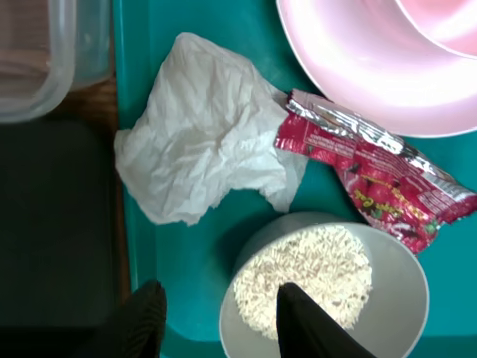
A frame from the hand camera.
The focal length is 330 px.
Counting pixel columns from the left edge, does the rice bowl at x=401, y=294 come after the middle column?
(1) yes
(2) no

(1) yes

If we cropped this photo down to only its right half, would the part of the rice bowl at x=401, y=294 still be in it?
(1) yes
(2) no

(1) yes

